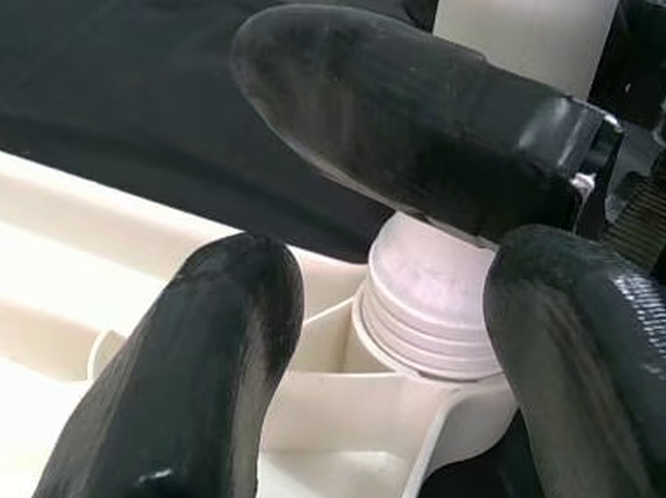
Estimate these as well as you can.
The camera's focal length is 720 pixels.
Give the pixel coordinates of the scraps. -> not in frame
Estimate how far from the lens point (411, 105) is. Give it in centimeters. -> 10
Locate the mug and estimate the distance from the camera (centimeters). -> not visible
Locate a corner socket and estimate the distance from the camera (centimeters). -> (437, 310), 17cm
